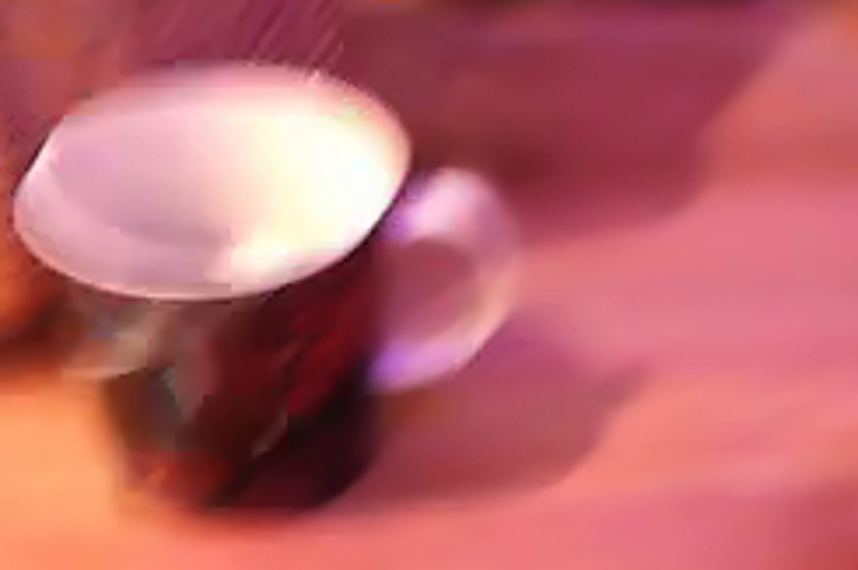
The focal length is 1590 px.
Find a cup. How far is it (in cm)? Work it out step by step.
Location: (236, 309)
Edges: (78, 113), (378, 397)
Size in the image = √((378 − 78)² + (397 − 113)²) = 413 px
Actual size ≈ 9.8 cm
Distance = focal length × actual size ÷ size in the image = 1590 × 9.8 ÷ 413 = 37.7 cm
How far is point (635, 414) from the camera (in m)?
0.437
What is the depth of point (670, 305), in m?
0.476
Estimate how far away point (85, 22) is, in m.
0.382
